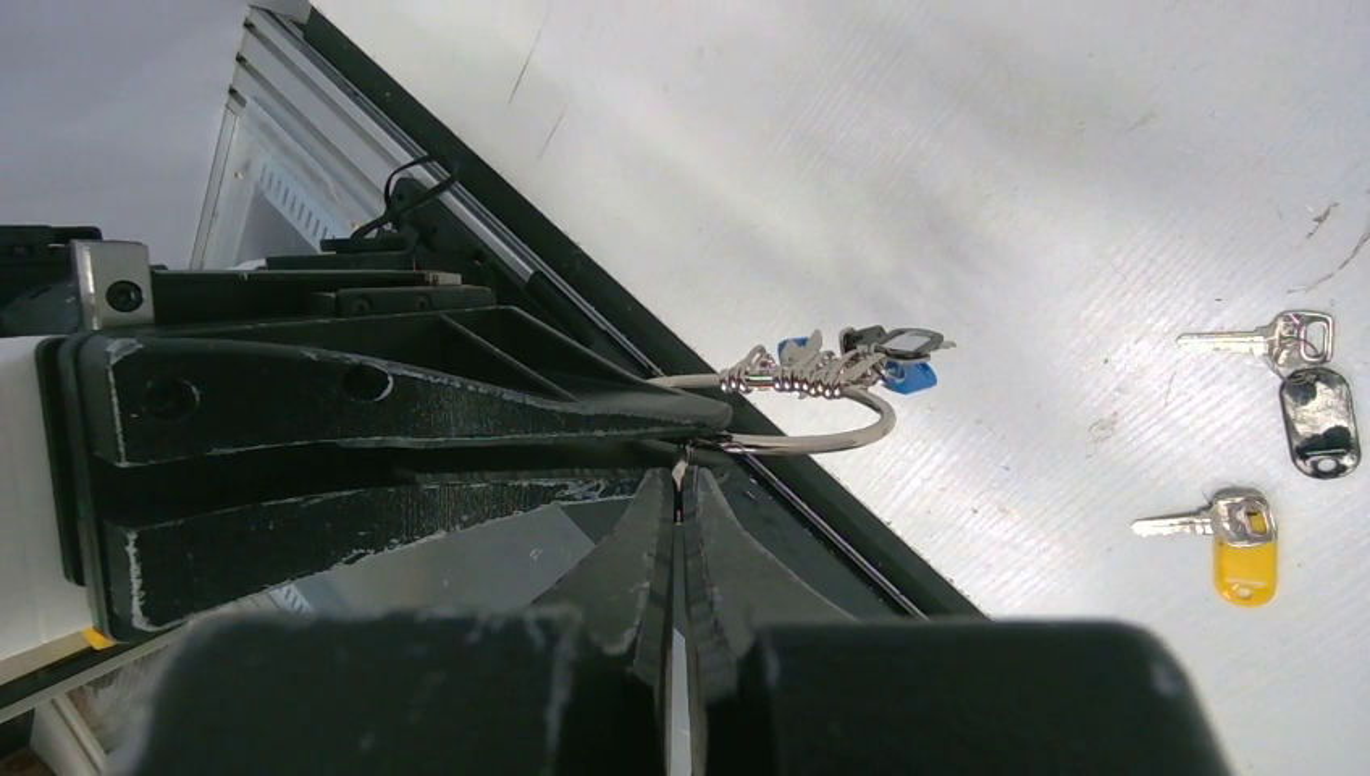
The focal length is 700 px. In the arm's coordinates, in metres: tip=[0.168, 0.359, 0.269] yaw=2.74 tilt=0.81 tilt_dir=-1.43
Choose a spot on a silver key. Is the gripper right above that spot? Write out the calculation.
Silver key: at (1235, 518)
Going straight down, the gripper lands at: (914, 339)
Offset right in the picture ~ 0.146 m
Offset up in the picture ~ -0.072 m
Picture right, in the arm's axes = (cos(yaw), sin(yaw)) = (cos(2.74), sin(2.74)) = (-0.920, 0.391)
Picture up, in the arm's axes = (-sin(yaw), cos(yaw)) = (-0.391, -0.920)
Move = offset right * picture right + offset up * picture up = 0.146 * (-0.920, 0.391) + (-0.072) * (-0.391, -0.920) = (-0.106, 0.123) m
New position = tip + move = (0.168, 0.359) + (-0.106, 0.123) = (0.062, 0.482) m
Distance to move = sqrt((-0.106)**2 + 0.123**2) = 0.162 m
Lined up (within 0.02 m)? 0.162 >= 0.02, so no
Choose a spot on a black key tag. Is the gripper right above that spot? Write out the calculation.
Black key tag: at (1315, 392)
Going straight down, the gripper lands at: (914, 339)
Offset right in the picture ~ 0.165 m
Offset up in the picture ~ -0.012 m
Picture right, in the arm's axes = (cos(yaw), sin(yaw)) = (cos(2.74), sin(2.74)) = (-0.920, 0.391)
Picture up, in the arm's axes = (-sin(yaw), cos(yaw)) = (-0.391, -0.920)
Move = offset right * picture right + offset up * picture up = 0.165 * (-0.920, 0.391) + (-0.012) * (-0.391, -0.920) = (-0.147, 0.076) m
New position = tip + move = (0.168, 0.359) + (-0.147, 0.076) = (0.021, 0.435) m
Distance to move = sqrt((-0.147)**2 + 0.076**2) = 0.165 m
Lined up (within 0.02 m)? 0.165 >= 0.02, so no
